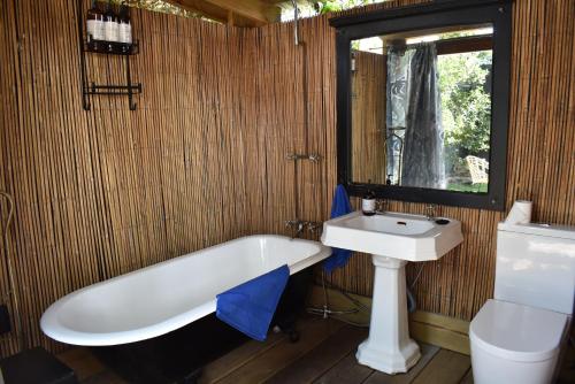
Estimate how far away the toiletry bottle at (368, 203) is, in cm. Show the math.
Edges: (369, 189), (369, 215)
Real size ~ 17.7 cm
Apparent size = 215 - 189 = 26 px
Focal length ~ 440 px
Distance from the camera = focal length * real size / apparent size = 440 * 17.7 / 26 = 299.5 cm
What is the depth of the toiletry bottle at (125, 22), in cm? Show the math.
Edges: (124, 5), (125, 43)
Real size ~ 22.7 cm
Apparent size = sqrt((125 - 124)**2 + (43 - 5)**2) = 38 px
Distance from the camera = focal length * real size / apparent size = 440 * 22.7 / 38 = 262.8 cm
